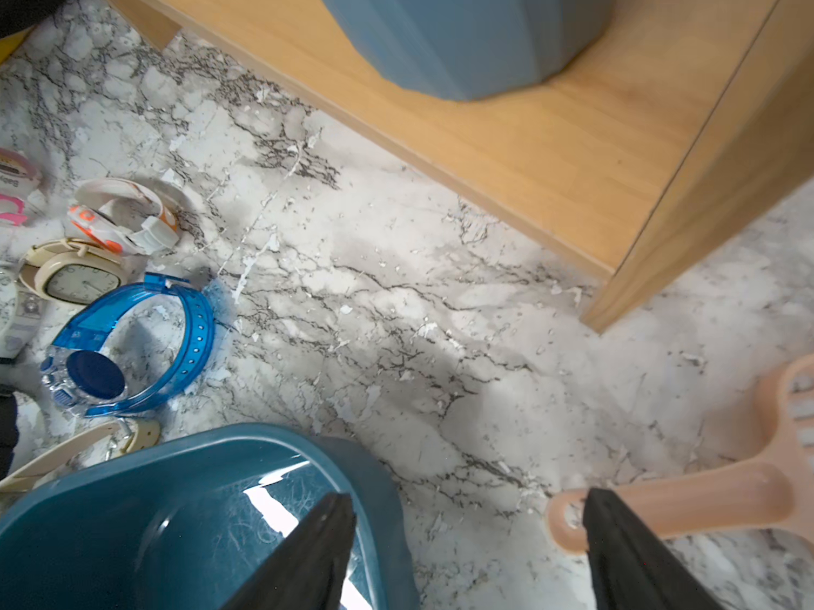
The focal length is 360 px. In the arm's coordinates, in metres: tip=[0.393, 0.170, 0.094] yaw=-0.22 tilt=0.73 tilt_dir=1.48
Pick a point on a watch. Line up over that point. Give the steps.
Watch: at (71, 271)
Where the gripper would land: (477, 468)
Gap right in the image: about -0.228 m
Gap up in the image: about 0.094 m
Image right, in the arm's axes = (cos(yaw), sin(yaw)) = (cos(-0.22), sin(-0.22)) = (0.976, -0.218)
Image up, in the arm's axes = (-sin(yaw), cos(yaw)) = (0.218, 0.976)
Move = gap right * image right + gap up * image up = -0.228 * (0.976, -0.218) + 0.094 * (0.218, 0.976) = (-0.202, 0.141) m
Target = tip + move = (0.393, 0.170) + (-0.202, 0.141) = (0.191, 0.311) m
Distance to move = sqrt((-0.202)^2 + 0.141^2) = 0.246 m
Lined up before the move (within 0.02 m)? 0.246 >= 0.02, so no
